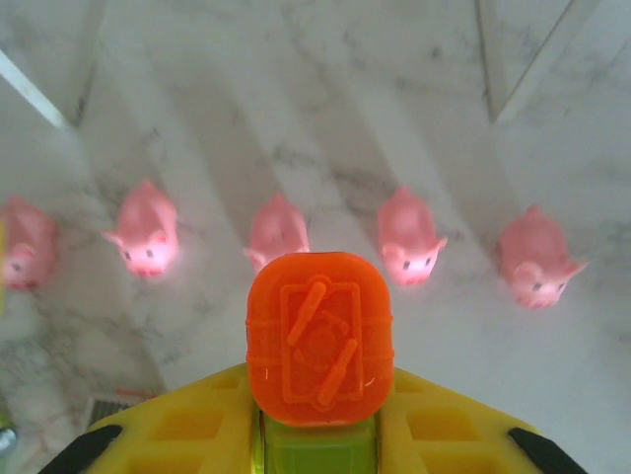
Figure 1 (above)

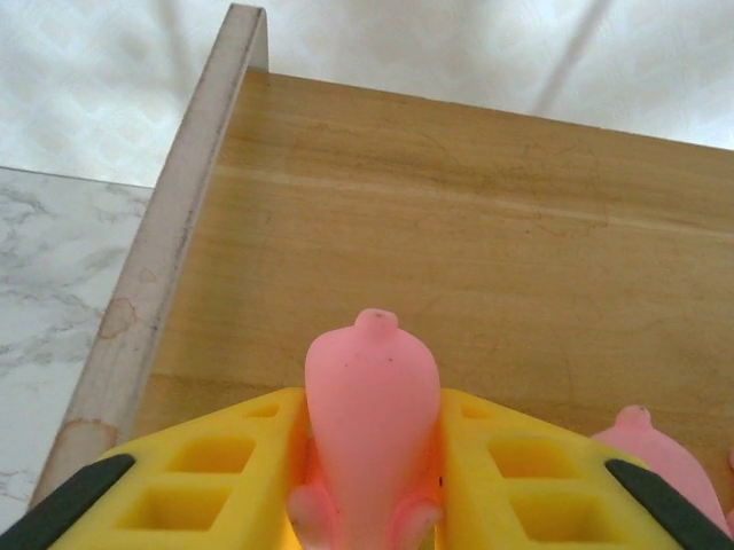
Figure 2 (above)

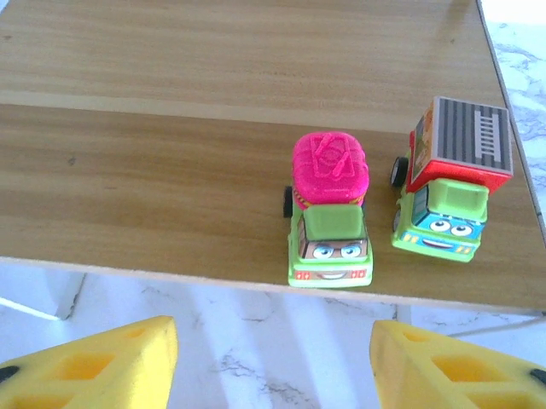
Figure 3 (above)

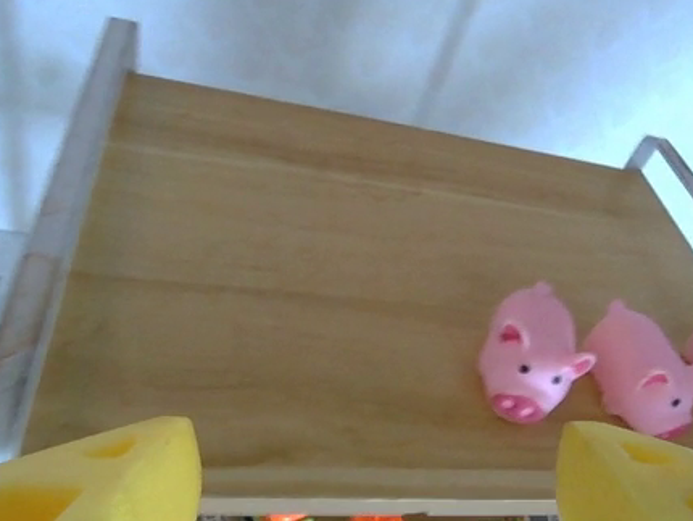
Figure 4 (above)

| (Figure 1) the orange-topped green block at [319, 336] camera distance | 63mm |
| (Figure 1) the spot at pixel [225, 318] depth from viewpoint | 210mm |
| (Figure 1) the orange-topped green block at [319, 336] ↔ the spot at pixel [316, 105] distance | 217mm |
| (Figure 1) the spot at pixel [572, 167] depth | 234mm |
